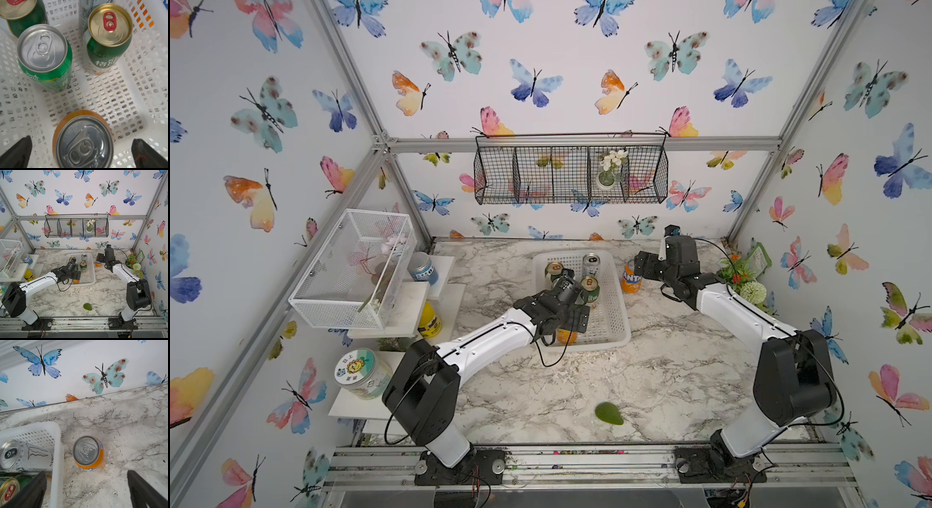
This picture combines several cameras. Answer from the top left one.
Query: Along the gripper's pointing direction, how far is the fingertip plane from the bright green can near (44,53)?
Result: approximately 5.4 cm
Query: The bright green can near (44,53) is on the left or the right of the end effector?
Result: left
